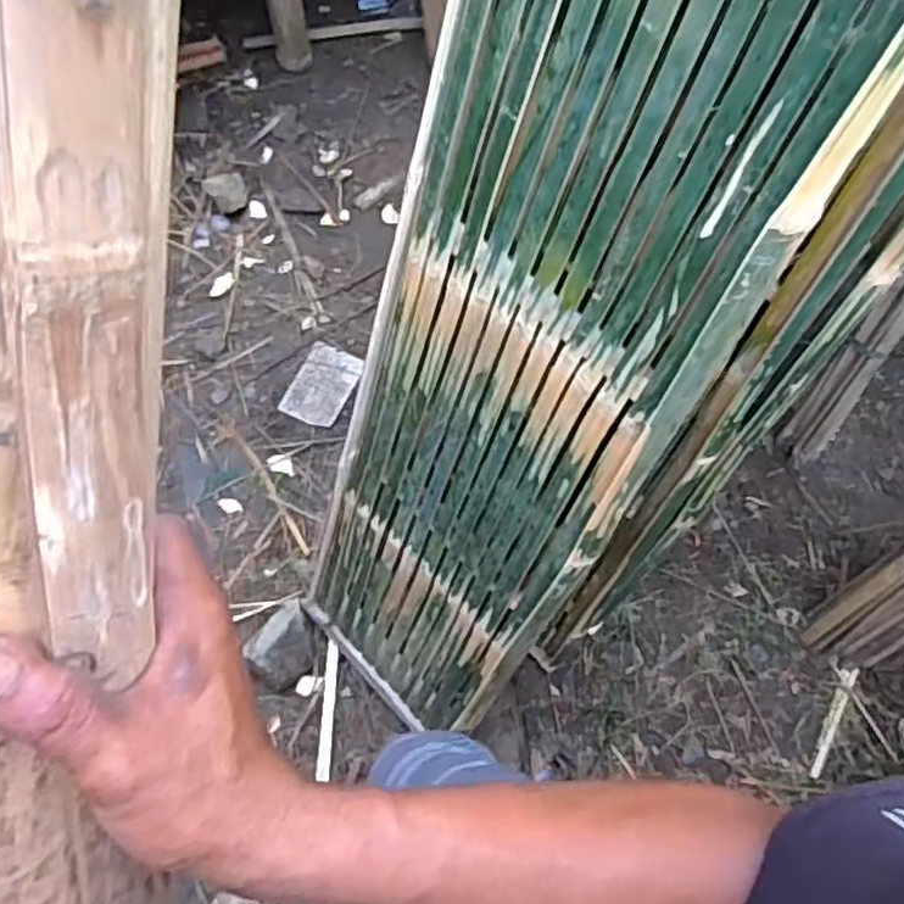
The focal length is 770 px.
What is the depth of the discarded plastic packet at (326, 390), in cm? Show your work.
Opposite edges: (344, 350), (301, 423)
Physical size ≈ 17.8 cm
Size in the image = √((344 − 301)² + (423 − 350)²) = 85 px
Distance = focal length × physical size ÷ size in the image = 770 × 17.8 ÷ 85 = 161.2 cm
